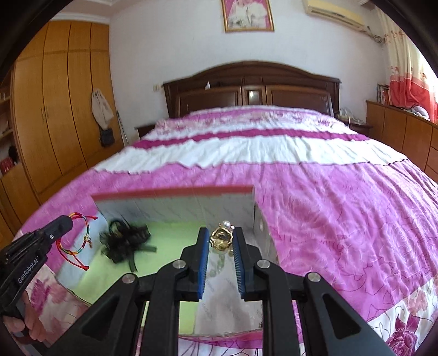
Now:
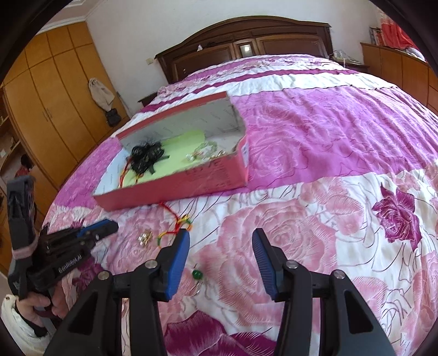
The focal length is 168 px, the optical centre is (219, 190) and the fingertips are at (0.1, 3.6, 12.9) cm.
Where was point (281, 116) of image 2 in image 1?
[308, 220]
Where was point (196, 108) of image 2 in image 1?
[205, 198]
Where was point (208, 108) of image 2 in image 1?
[221, 201]
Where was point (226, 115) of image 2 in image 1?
[243, 214]
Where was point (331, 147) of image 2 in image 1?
[364, 281]
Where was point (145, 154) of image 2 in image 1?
[125, 240]
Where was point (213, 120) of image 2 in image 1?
[223, 215]
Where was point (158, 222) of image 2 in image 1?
out of view
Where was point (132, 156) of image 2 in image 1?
[108, 235]
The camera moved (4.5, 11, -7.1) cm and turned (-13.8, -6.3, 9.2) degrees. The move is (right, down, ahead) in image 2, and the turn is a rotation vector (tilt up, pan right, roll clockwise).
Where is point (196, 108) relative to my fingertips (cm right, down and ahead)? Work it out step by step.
Match in image 1: (205, 198)
Lens distortion: too large to triangulate
Depth by eye ≈ 28.1 cm
Right of the camera ≈ -4.2 cm
Down from the camera ≈ -15.0 cm
From the fingertips = (right, down, depth) − fingertips = (-4.2, -15.0, 28.1) − (0.1, 3.6, 12.9) = (-4.3, -18.6, 15.2) cm
Between the fingers? no
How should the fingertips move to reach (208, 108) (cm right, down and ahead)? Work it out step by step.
Match in image 1: (221, 201)
Lens distortion: too large to triangulate
Depth by eye ≈ 28.1 cm
Right of the camera ≈ -2.1 cm
Down from the camera ≈ -14.9 cm
From the fingertips = (right, down, depth) − fingertips = (-2.1, -14.9, 28.1) − (0.1, 3.6, 12.9) = (-2.2, -18.5, 15.2) cm
Between the fingers? no
